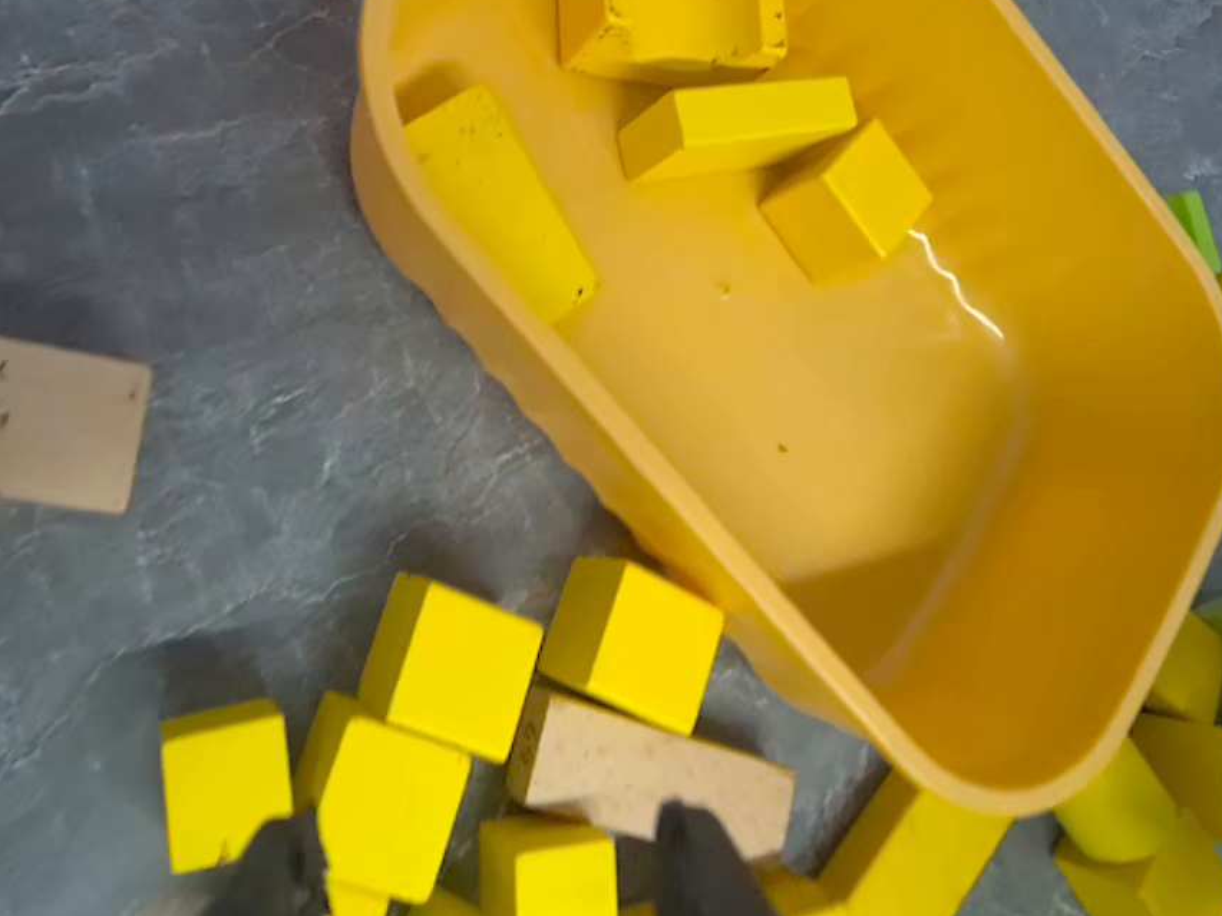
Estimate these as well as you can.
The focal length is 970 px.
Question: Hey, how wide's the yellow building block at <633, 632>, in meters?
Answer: 0.039 meters

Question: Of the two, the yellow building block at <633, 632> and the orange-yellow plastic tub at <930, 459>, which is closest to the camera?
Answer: The yellow building block, it seems.

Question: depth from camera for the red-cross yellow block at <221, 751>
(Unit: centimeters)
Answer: It's about 20.0 centimeters away.

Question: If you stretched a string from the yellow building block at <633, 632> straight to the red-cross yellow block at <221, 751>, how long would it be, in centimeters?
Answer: Straight line: 9.6 centimeters.

